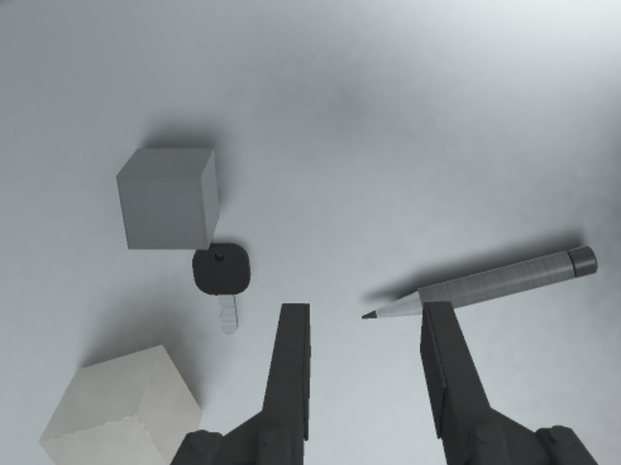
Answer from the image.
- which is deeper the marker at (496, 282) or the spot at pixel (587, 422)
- Of the marker at (496, 282) and the spot at pixel (587, 422), the one with the larger depth is the spot at pixel (587, 422).
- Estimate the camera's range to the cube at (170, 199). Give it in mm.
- The range from the camera to the cube at (170, 199) is 226mm.
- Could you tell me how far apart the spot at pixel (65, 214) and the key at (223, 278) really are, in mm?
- Between the spot at pixel (65, 214) and the key at (223, 278), the distance is 71mm.
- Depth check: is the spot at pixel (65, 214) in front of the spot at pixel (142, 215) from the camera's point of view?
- No.
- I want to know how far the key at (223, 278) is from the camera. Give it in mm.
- The range from the camera to the key at (223, 278) is 273mm.
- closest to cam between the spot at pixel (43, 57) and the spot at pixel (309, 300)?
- Looking at the spot at pixel (43, 57) and the spot at pixel (309, 300), what sits nearer the lens is the spot at pixel (43, 57).
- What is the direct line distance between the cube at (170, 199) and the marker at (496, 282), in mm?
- From the cube at (170, 199) to the marker at (496, 282) it is 138mm.
